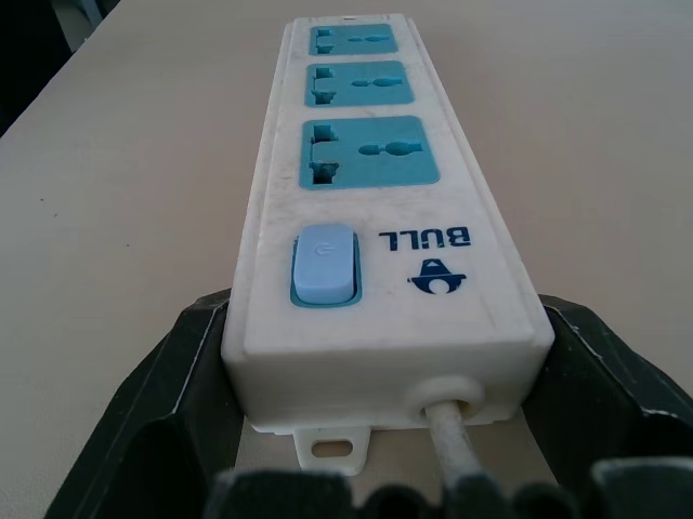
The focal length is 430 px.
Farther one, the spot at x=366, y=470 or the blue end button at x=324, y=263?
It would be the spot at x=366, y=470.
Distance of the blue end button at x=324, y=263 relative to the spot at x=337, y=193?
About 2.5 centimetres apart.
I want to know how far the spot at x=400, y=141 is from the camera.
Maybe 10.8 centimetres.
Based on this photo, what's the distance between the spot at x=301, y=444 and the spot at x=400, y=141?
Somewhere around 7.5 centimetres.
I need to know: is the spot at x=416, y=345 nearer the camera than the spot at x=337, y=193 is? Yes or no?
Yes
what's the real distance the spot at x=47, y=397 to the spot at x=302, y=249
That's roughly 8.1 centimetres.
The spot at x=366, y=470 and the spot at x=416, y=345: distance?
Approximately 4.5 centimetres.
